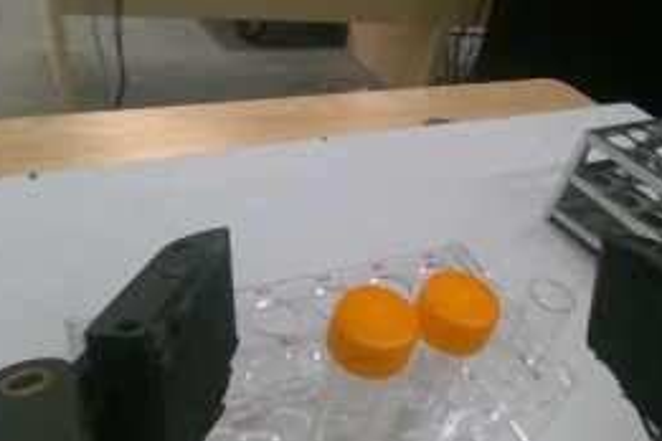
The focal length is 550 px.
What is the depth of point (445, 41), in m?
1.830
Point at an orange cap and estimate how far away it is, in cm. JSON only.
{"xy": [371, 338], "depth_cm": 12.5}
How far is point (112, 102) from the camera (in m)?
1.642
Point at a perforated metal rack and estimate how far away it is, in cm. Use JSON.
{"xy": [655, 181], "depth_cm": 32.7}
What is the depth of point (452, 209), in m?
0.391
